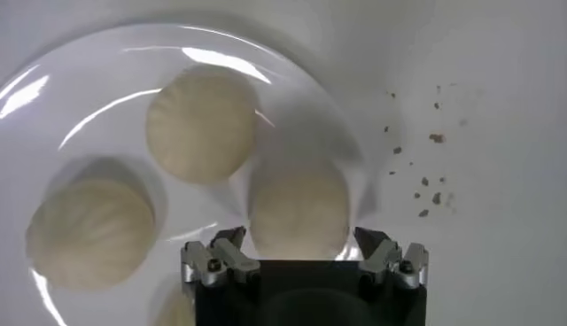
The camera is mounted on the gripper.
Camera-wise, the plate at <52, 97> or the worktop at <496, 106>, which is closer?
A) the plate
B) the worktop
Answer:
A
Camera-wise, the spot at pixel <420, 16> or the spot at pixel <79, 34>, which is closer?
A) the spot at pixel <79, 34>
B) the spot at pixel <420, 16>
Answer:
A
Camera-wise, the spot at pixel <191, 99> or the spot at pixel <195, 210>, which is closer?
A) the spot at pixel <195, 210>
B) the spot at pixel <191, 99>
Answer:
B
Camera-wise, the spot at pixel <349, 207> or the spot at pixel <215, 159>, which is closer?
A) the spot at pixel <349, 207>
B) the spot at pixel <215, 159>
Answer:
B
